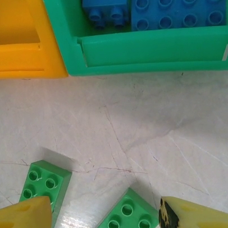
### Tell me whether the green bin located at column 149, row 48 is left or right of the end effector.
Right.

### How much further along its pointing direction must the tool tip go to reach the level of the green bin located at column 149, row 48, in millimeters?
Approximately 80 mm.

